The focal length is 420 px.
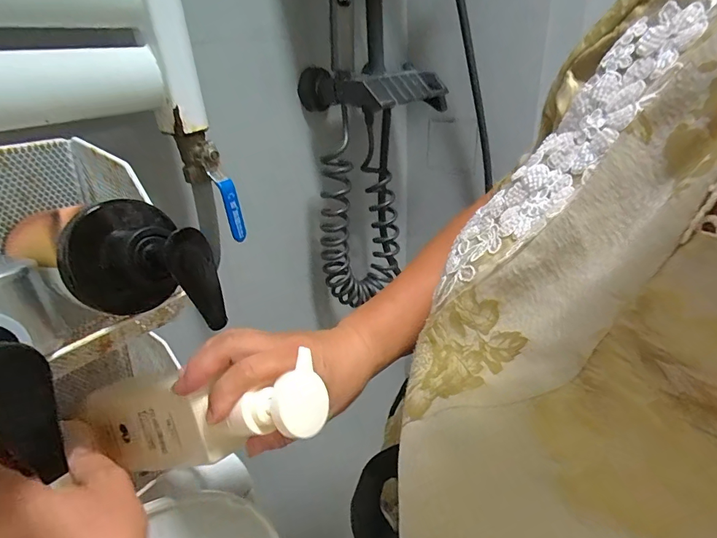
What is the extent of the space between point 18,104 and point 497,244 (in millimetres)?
345

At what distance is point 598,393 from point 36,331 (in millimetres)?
276

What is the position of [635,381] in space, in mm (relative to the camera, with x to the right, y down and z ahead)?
(94, 38, 142)

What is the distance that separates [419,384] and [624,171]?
13.6 centimetres

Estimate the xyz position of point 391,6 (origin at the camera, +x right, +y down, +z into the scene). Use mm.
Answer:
(60, -473, 756)

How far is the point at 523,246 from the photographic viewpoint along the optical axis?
208 mm

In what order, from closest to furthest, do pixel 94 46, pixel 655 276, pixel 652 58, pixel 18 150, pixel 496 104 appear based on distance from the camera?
pixel 655 276, pixel 652 58, pixel 18 150, pixel 94 46, pixel 496 104

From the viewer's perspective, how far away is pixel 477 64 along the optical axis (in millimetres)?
711

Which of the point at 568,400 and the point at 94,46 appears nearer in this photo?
the point at 568,400

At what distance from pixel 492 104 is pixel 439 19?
194mm

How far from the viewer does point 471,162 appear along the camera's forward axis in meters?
0.907

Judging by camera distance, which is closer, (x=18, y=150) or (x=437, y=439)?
(x=437, y=439)

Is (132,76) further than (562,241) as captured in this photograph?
Yes

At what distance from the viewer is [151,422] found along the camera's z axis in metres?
0.332

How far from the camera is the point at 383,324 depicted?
34.5 cm

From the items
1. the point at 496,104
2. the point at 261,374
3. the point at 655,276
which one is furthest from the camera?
the point at 496,104

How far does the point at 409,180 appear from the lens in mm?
904

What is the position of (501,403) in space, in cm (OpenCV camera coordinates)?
(6.1, 5.7, 17.8)

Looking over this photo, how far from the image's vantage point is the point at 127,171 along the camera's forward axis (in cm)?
29.7

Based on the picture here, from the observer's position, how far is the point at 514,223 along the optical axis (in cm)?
23.2

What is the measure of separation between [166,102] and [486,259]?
1.052 ft

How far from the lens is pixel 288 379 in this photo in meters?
0.260

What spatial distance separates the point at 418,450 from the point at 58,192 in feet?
1.104
